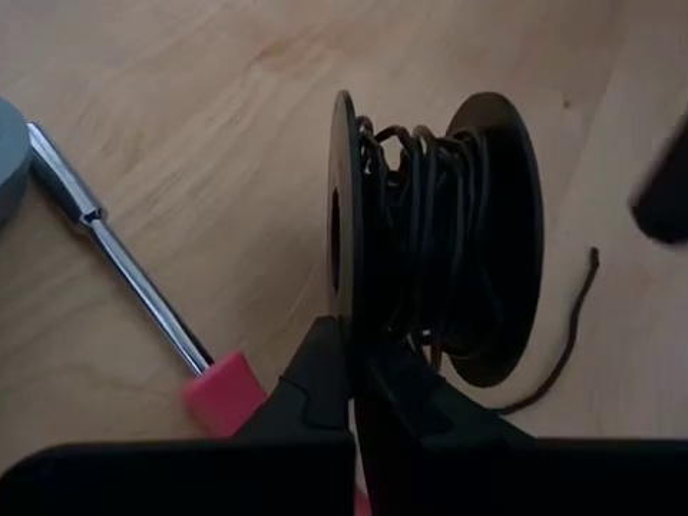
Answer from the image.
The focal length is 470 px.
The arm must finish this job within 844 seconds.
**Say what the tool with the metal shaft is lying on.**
A light wooden surface

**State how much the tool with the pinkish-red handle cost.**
Can't tell from the photo

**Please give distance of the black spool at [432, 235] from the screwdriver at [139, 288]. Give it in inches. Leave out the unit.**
3.0

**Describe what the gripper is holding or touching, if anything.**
The gripper's jaws are at the rim of a black spool and appear to be gripping it.

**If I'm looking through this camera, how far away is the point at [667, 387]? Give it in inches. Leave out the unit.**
7.2

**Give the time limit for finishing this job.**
844 seconds

